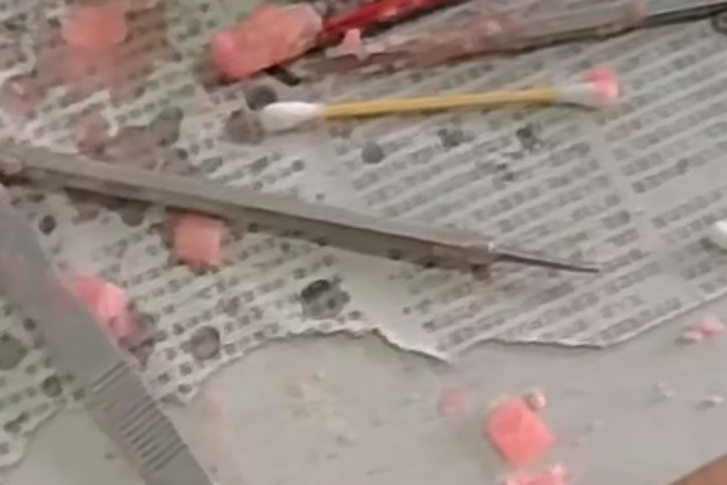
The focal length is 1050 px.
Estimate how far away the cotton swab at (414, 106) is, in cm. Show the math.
Endpoints: (257, 124), (619, 87)
True size ~ 7.6 cm
Size in pixels = sqrt((619 - 257)**2 + (124 - 87)**2) = 364 px
Depth = focal length * true size / size in pixels = 1050 * 7.6 / 364 = 21.9 cm
